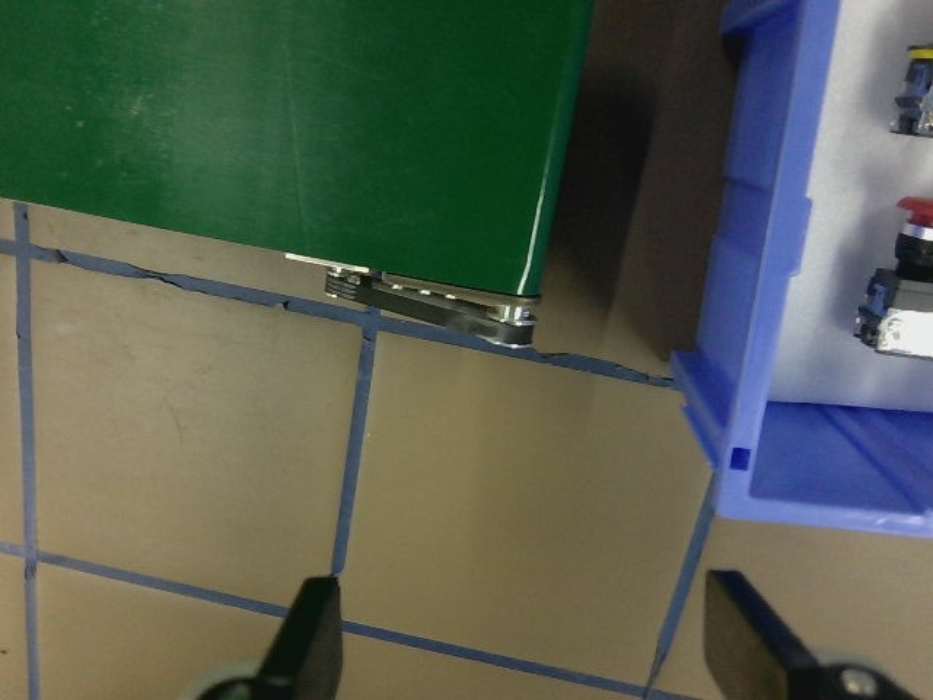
How much more must the gripper move forward for its fingers to be level with the red cap? No need to be exact.
=> 19 cm
So is the red cap left of the fingers, or right of them?
=> Right
